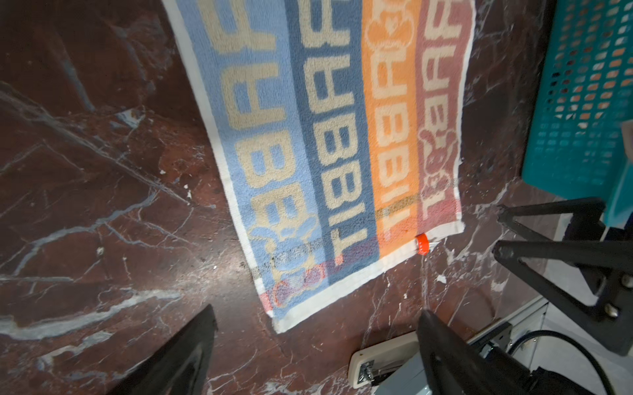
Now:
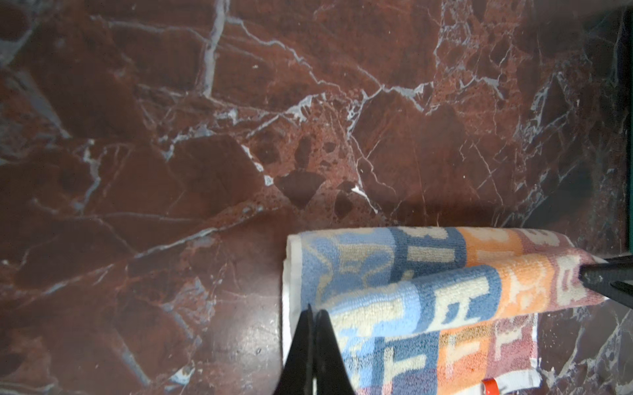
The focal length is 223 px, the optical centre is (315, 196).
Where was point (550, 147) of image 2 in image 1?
[485, 56]
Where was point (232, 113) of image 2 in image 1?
out of view
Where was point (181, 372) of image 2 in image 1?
[130, 113]
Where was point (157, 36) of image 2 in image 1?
out of view
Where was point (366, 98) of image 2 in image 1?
out of view
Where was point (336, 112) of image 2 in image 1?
out of view
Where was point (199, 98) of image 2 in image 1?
out of view
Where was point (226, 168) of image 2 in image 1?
out of view
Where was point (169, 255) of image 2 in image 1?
out of view
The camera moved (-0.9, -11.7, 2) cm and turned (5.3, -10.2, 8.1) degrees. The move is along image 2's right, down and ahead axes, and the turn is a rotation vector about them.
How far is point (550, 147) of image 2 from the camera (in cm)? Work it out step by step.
Same point in image 1: (485, 56)
Lens distortion: small, but non-square pixels can throw off triangulation
Depth: about 22.0 cm
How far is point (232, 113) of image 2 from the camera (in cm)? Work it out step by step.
Same point in image 1: out of view, so can't triangulate
Depth: about 12.9 cm
